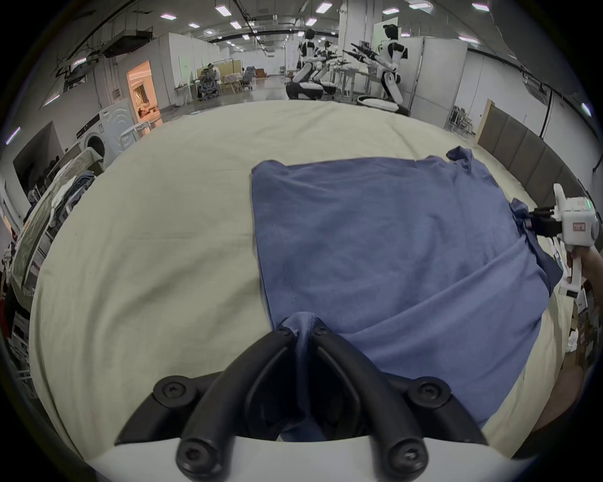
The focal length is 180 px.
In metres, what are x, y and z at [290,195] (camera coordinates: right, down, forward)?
(-0.012, -0.047, 0.180)

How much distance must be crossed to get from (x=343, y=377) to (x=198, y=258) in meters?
0.137

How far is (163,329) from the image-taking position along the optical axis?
9.6 cm

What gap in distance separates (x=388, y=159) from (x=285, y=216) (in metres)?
0.208

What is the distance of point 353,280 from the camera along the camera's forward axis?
12.6 centimetres

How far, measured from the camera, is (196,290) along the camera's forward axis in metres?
0.118

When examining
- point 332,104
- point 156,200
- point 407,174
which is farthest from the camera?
point 332,104

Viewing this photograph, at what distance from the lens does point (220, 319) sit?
10.6 cm

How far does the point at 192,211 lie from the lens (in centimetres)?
17.0

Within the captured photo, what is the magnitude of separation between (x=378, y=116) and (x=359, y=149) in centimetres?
41.5

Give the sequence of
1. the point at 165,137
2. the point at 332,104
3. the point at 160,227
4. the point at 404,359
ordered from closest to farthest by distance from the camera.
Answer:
the point at 404,359
the point at 160,227
the point at 165,137
the point at 332,104

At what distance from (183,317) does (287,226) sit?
113 millimetres

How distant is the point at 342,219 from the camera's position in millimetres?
162

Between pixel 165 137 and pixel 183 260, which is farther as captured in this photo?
pixel 165 137

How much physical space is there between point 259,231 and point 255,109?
560mm

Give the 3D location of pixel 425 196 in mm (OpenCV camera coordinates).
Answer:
(167, -61, 199)

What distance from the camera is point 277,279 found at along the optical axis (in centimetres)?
12.4

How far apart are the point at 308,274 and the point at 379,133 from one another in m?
0.414

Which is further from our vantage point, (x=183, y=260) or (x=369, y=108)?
(x=369, y=108)

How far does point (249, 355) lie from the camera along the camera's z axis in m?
0.085

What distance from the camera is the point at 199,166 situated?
0.234 m

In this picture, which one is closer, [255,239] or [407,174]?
[255,239]

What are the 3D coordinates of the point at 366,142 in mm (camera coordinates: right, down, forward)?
(129, -197, 303)
